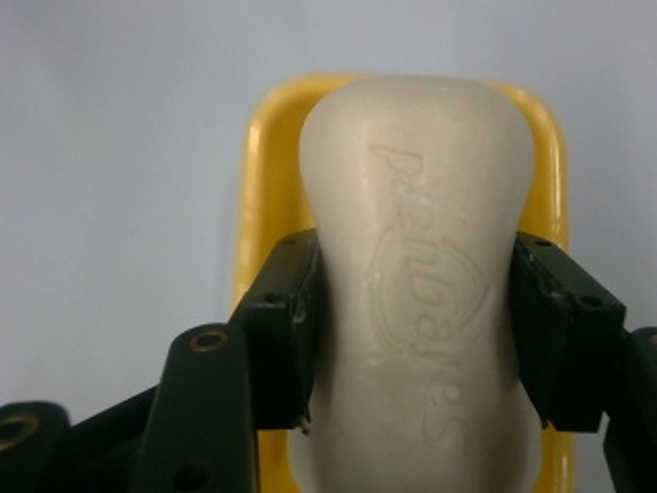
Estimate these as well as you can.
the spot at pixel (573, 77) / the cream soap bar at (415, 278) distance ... 142 mm.
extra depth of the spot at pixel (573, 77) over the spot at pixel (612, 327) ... 99 mm.
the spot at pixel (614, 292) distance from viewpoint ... 151 mm.
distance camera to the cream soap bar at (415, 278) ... 70 mm.
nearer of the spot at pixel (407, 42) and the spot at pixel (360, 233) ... The spot at pixel (360, 233).
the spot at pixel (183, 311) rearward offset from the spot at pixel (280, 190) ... 22 mm.
